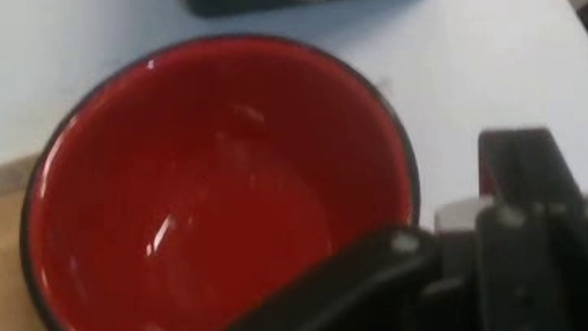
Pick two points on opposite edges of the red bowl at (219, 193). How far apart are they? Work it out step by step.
Real size ≈ 15.2 cm
Opposite edges: (30, 283), (370, 87)
Size in pixels = √((370 - 30)² + (283 - 87)²) = 392 px
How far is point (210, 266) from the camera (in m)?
0.43
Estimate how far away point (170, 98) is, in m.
0.43
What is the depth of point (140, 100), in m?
0.43
